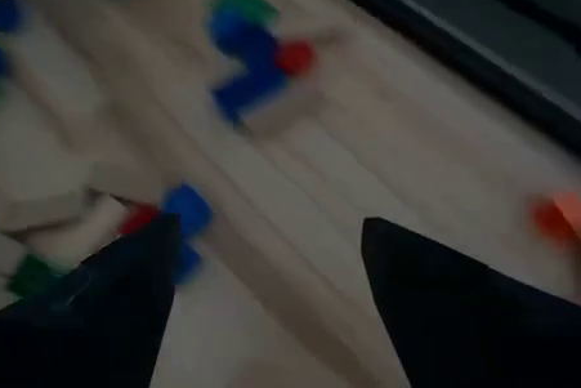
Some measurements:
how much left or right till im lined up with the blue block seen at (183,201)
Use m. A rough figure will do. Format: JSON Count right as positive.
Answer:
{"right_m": -0.06}
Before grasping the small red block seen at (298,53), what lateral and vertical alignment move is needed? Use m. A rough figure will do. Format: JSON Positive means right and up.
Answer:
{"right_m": 0.05, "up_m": 0.01}
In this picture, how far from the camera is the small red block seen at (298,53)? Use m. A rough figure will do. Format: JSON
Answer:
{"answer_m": 0.39}
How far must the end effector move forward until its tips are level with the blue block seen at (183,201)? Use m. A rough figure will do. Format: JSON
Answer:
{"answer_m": 0.21}
